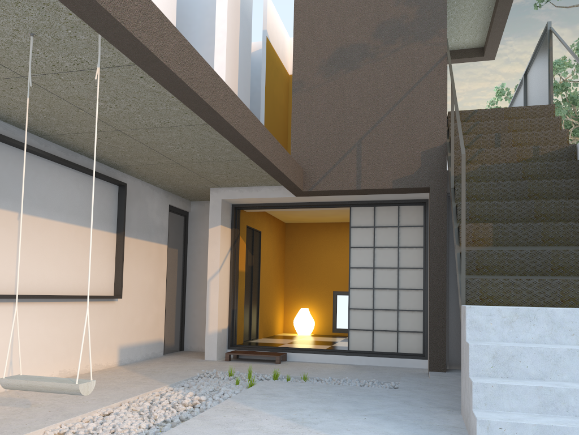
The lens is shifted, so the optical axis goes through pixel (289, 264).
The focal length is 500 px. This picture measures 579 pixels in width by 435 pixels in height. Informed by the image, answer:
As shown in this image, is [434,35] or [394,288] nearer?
[434,35]

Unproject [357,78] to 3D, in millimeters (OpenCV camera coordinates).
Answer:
(779, -2127, 5708)

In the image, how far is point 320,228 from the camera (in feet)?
30.4

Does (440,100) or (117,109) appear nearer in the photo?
(117,109)

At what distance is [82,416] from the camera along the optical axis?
3.36 meters

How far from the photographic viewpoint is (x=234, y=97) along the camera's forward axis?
3638 mm

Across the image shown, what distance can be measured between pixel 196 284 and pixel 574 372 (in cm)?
540

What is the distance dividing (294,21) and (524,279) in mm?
4250

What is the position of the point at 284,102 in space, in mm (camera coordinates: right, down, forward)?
(-90, -3014, 9305)

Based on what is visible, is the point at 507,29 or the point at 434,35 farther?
the point at 507,29

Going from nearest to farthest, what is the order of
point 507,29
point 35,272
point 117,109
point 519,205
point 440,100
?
point 117,109
point 519,205
point 35,272
point 440,100
point 507,29

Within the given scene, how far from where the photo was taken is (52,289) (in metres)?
4.58

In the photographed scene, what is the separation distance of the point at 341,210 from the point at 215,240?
95.4 inches

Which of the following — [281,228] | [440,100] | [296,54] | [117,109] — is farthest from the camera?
[281,228]

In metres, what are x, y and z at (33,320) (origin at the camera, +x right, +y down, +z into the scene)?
(-2.24, 0.49, 4.38)

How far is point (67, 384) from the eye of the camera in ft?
7.83

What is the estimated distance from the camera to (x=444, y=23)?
5.50 m

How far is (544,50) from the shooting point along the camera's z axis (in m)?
5.98

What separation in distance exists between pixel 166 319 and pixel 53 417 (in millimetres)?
3532

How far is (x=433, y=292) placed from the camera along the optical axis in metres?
5.34

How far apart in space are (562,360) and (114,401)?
305 centimetres

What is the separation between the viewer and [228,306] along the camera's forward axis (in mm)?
6635

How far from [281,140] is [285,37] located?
201 centimetres
